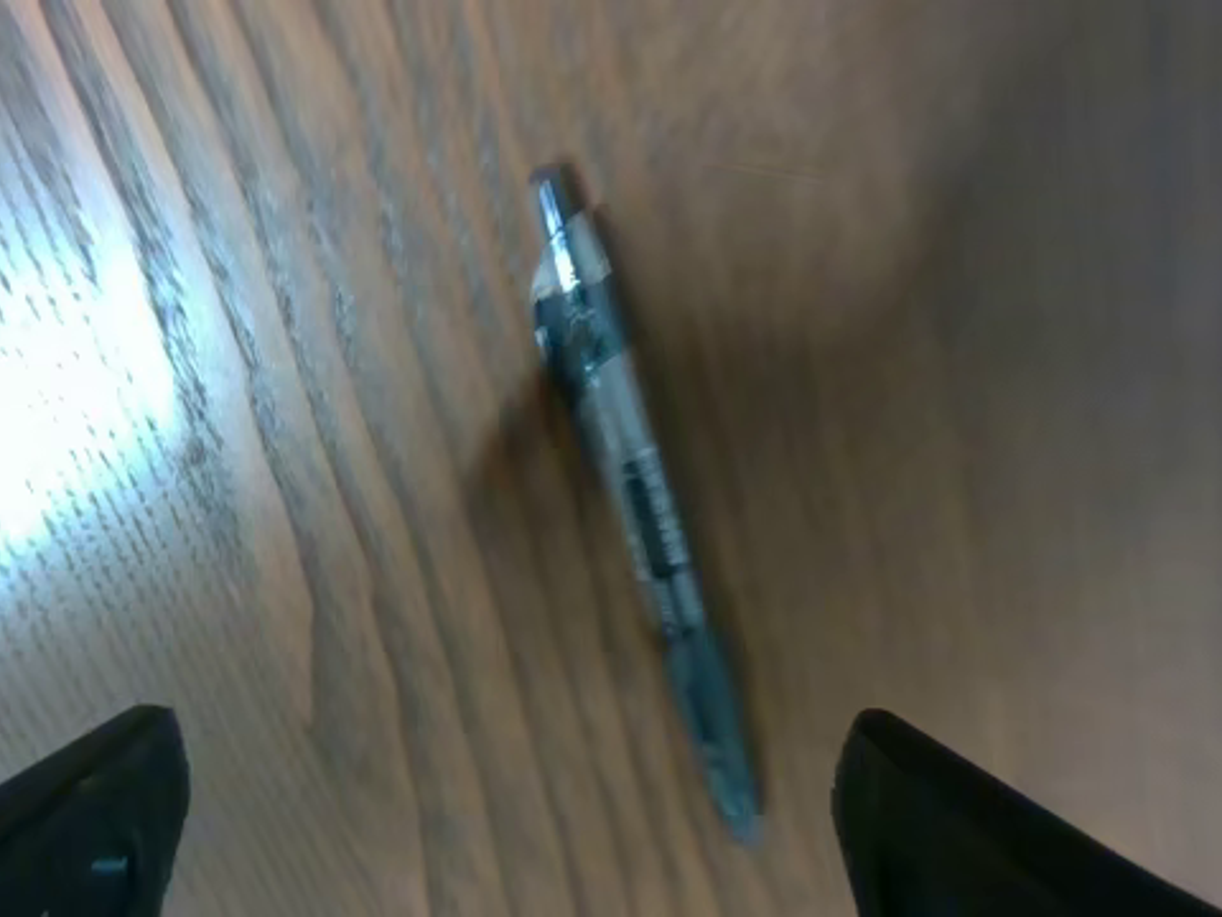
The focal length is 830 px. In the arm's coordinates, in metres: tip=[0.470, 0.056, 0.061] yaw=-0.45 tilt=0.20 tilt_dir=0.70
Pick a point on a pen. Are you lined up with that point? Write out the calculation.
Pen: pixel (581, 340)
Where the gripper would land: (470, 535)
Offset right in the picture ≈ 0.020 m
Offset up in the picture ≈ 0.039 m
Picture right, in the arm's axes = (cos(yaw), sin(yaw)) = (cos(-0.45), sin(-0.45)) = (0.900, -0.435)
Picture up, in the arm's axes = (-sin(yaw), cos(yaw)) = (0.435, 0.900)
Move = offset right × picture right + offset up × picture up = 0.020 × (0.900, -0.435) + 0.039 × (0.435, 0.900) = (0.035, 0.026) m
New position = tip + move = (0.470, 0.056) + (0.035, 0.026) = (0.505, 0.082) m
Length of the move = √(0.035² + 0.026²) = 0.044 m
Lined up (within 0.02 m)? 0.044 ≥ 0.02, so no
